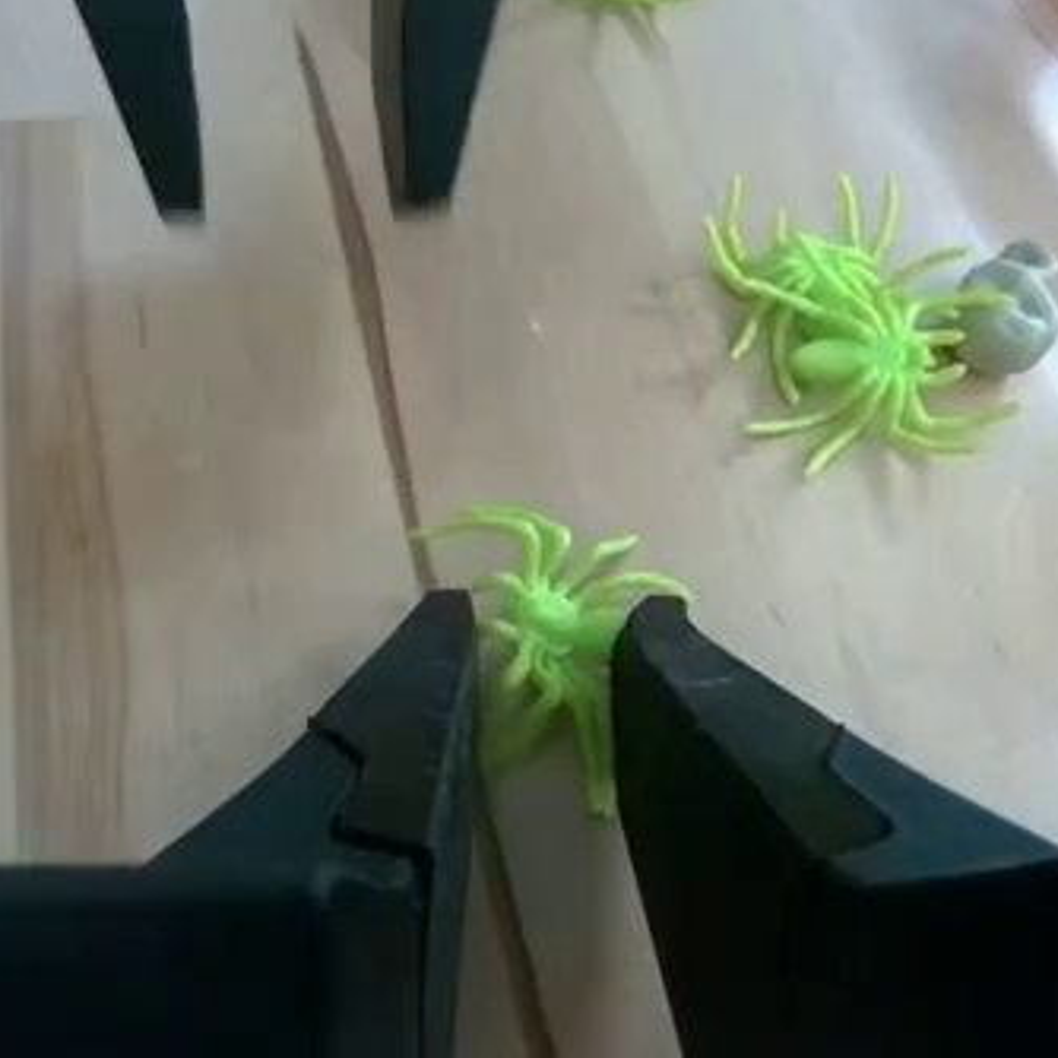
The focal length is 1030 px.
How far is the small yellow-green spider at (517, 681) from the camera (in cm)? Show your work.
True size ≈ 2.8 cm
Opposite edges: (488, 771), (569, 528)
Size in pixels = √((569 - 488)² + (771 - 528)²) = 256 px
Depth = focal length × true size / size in pixels = 1030 × 2.8 / 256 = 11.3 cm
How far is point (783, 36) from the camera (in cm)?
16.1
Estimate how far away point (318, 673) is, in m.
0.108
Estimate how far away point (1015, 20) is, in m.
0.167
